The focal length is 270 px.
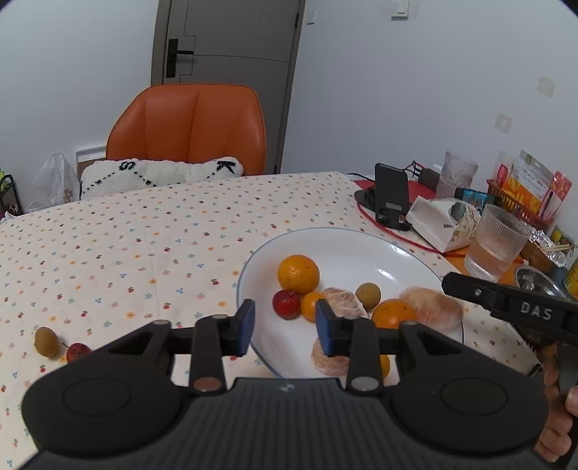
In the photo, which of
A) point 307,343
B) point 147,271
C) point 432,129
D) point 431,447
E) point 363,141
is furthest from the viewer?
point 363,141

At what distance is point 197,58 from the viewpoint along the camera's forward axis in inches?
47.26

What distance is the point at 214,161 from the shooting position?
646 mm

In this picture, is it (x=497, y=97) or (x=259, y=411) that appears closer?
(x=259, y=411)

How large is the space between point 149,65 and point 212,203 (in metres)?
1.337

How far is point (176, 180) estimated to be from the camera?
2.045 ft

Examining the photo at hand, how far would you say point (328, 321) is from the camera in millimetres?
110

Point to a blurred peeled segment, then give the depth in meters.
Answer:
(434, 307), 0.213 meters

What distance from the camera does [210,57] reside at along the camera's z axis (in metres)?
1.232

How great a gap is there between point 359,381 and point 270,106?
69.97 inches

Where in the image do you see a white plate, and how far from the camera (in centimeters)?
[347, 250], 29.2 centimeters

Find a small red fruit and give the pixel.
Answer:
(78, 351)

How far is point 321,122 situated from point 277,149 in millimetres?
505

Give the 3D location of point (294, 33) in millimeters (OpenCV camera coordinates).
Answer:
(45, -1315, 1322)

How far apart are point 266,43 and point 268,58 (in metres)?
0.097

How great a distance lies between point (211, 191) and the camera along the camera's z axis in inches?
16.67

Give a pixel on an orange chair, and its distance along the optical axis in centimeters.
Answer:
(188, 127), 68.4 centimeters

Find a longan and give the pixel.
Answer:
(46,342)

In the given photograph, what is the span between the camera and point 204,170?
0.630 metres

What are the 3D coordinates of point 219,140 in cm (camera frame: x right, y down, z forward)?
(-18.4, -27.4, 67.9)

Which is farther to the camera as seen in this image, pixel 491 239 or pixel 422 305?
pixel 491 239

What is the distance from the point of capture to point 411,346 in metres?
0.076
